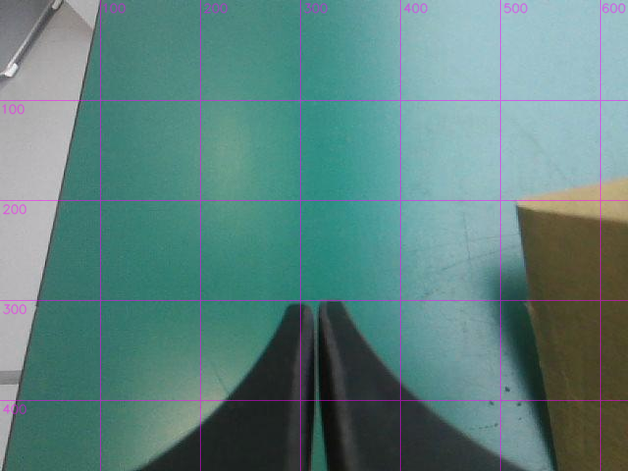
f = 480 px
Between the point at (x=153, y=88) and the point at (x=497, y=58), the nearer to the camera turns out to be the point at (x=497, y=58).
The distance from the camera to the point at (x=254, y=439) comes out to 0.065 metres.
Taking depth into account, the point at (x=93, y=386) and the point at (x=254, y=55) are 0.314 metres apart.
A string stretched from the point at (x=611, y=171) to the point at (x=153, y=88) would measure 0.395 metres.
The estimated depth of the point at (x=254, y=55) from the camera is 0.455 metres.
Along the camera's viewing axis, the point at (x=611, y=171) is 0.354 metres out.
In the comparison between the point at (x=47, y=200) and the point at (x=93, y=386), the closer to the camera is the point at (x=93, y=386).
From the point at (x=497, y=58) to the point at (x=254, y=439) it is 0.404 metres.
